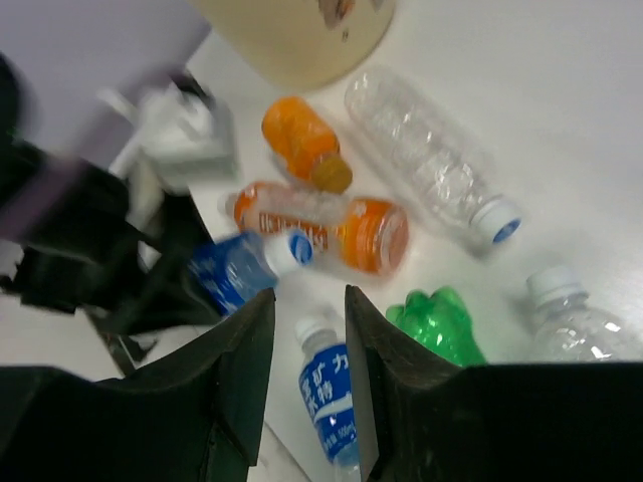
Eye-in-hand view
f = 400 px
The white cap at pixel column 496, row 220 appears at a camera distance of 28 centimeters.
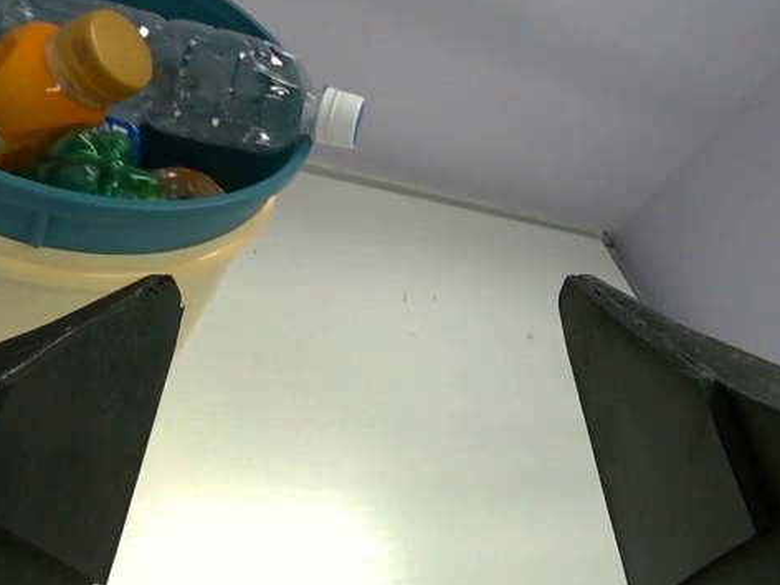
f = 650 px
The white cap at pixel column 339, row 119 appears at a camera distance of 33 centimeters.
